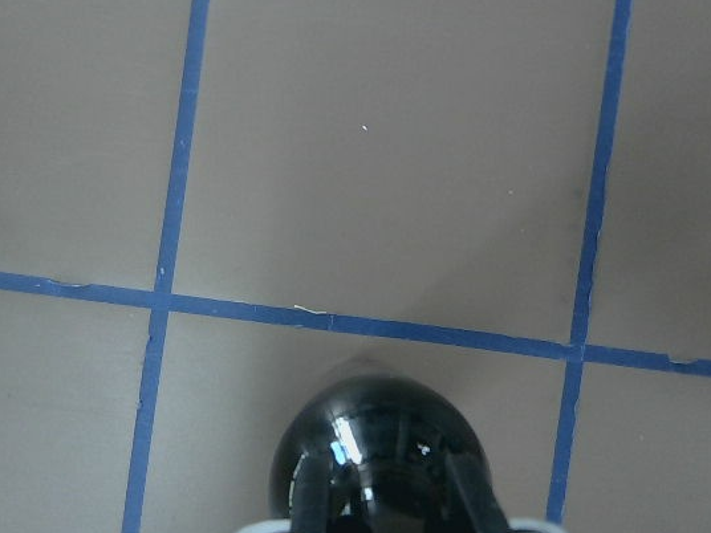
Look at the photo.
Prompt: How much distance separates the camera from the point at (348, 287)? In cm, please.
Response: about 35.5 centimeters

Prompt: Could you check which is nearer to the camera, the point at (267, 414) or the point at (454, 507)?
Response: the point at (454, 507)

Prompt: How far away from the viewer does the point at (568, 267) sit? In cm, please.
Response: about 36.0 centimeters

Prompt: How far into the scene is the point at (624, 92), counting from the camera? In cm, please.
Response: about 36.2 centimeters

Prompt: How far does the camera sit from the point at (11, 480)? In cm, please.
Response: about 34.7 centimeters

Prompt: Give the 3D distance separating the point at (11, 480) and the point at (568, 267). In cm, please.
Response: about 34.5 centimeters

